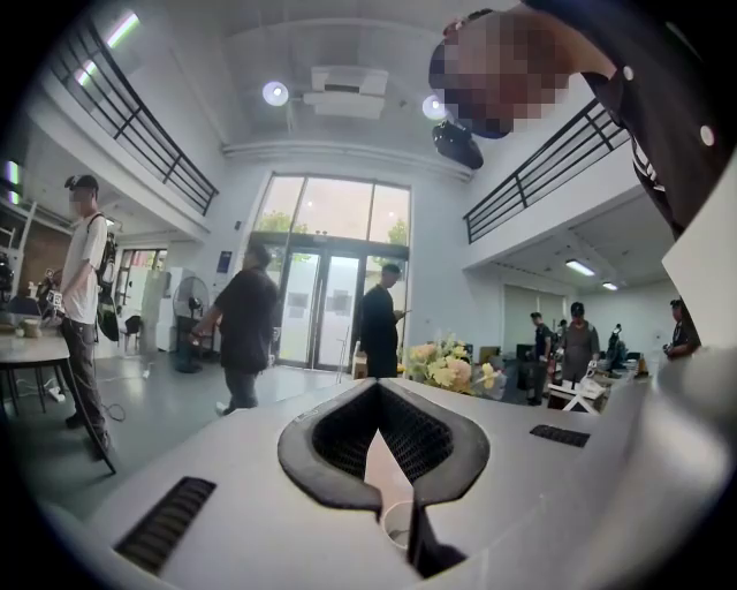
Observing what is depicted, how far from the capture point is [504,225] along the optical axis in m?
2.28

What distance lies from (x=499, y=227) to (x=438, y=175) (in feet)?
6.94

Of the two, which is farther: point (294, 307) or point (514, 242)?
point (294, 307)

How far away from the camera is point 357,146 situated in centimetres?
293.4

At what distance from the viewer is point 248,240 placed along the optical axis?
3.01 metres

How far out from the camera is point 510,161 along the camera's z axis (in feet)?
7.02

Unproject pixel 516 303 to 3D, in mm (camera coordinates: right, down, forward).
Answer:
(3401, 230, 3464)

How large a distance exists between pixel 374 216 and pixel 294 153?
228.2 centimetres

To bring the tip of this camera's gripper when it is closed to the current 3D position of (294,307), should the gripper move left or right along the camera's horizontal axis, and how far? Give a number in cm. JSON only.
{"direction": "left", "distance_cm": 147.3}

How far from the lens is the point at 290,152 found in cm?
294.3

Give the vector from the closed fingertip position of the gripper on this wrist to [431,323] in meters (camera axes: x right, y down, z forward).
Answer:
(1.080, 0.495, 3.041)

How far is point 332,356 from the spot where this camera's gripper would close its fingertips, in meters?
3.23

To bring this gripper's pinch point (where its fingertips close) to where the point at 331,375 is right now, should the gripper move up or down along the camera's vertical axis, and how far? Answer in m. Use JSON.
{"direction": "down", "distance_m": 1.349}

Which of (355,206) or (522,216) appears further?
(355,206)

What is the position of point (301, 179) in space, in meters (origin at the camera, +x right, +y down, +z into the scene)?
(-1.658, -2.652, 3.439)

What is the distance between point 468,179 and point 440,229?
1.54m

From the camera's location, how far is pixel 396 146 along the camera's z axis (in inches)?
131.60

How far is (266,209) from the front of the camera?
127.52 inches

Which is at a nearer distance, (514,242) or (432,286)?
(514,242)

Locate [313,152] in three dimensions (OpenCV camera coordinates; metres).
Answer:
(-1.263, -3.018, 3.021)

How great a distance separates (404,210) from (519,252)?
2.55 meters

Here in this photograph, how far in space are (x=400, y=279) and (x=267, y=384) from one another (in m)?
2.90

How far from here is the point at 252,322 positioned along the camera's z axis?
1007mm

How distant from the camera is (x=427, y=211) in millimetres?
3473

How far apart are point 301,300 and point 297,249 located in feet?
3.27
